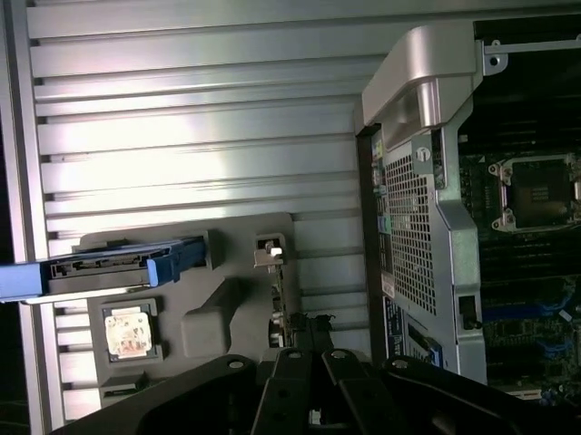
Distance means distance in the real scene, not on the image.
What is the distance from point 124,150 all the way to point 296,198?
184 millimetres

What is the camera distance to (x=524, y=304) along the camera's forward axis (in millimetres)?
356

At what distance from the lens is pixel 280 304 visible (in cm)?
29.4

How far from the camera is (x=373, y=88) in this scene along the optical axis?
0.278 metres

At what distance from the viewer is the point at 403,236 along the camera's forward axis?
0.935 feet

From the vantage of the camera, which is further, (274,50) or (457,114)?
(274,50)

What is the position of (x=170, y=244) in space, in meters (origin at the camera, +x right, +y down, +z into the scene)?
(-0.084, 0.016, 0.250)

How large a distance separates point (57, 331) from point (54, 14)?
32.9 centimetres

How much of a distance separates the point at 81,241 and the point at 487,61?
1.242 feet

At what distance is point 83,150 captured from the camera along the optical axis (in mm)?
368

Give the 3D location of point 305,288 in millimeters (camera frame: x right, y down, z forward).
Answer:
(17, 70, 373)

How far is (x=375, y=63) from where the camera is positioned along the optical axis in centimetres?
36.5

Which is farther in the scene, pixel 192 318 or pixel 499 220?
pixel 499 220

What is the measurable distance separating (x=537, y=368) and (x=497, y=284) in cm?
9.7

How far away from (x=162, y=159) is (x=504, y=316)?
38.2cm

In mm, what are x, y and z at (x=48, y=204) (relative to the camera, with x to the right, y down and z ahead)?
(-251, -18, 369)

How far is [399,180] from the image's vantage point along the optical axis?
0.928ft

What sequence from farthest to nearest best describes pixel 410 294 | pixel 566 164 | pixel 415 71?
pixel 566 164
pixel 410 294
pixel 415 71

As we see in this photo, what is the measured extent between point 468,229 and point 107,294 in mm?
221

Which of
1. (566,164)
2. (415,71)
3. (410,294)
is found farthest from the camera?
(566,164)

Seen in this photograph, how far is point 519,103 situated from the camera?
0.349 meters

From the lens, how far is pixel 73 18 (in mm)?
364

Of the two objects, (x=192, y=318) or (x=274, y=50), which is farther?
(x=274, y=50)
